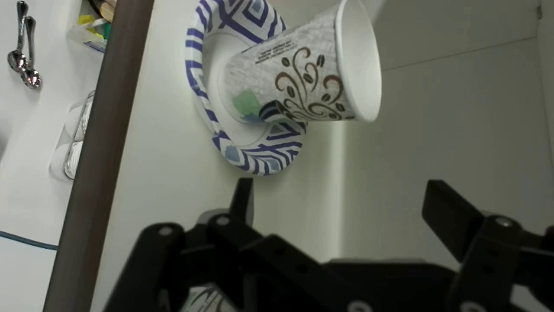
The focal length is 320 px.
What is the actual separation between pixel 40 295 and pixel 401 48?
86.4 cm

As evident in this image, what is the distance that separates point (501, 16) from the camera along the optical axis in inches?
14.05

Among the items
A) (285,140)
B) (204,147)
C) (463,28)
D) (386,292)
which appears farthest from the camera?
(463,28)

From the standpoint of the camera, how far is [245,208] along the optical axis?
127 mm

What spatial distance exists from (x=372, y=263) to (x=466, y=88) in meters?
0.373

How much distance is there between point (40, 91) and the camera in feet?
2.390

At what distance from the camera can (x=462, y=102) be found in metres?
0.389

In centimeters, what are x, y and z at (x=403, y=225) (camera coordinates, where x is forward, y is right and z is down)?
(40.3, 15.8, 8.7)

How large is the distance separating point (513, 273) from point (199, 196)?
19.7cm

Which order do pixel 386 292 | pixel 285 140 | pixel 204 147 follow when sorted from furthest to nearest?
pixel 285 140 → pixel 204 147 → pixel 386 292

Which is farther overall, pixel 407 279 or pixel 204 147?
pixel 204 147

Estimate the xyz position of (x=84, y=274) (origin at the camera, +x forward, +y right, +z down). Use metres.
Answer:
(0.179, -0.110, 0.066)

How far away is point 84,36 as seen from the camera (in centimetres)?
75.8

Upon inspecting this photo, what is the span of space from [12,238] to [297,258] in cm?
65.2

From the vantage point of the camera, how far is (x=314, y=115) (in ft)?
0.791

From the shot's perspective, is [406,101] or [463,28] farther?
[406,101]

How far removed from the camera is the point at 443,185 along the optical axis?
0.146 metres

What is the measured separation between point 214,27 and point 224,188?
131 mm

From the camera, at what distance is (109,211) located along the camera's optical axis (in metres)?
0.186

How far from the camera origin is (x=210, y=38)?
257 millimetres

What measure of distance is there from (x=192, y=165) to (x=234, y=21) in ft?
0.422

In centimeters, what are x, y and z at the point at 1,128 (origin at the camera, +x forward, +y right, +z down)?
(66.5, -58.2, -5.9)

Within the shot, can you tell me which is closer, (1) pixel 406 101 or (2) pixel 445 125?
(2) pixel 445 125
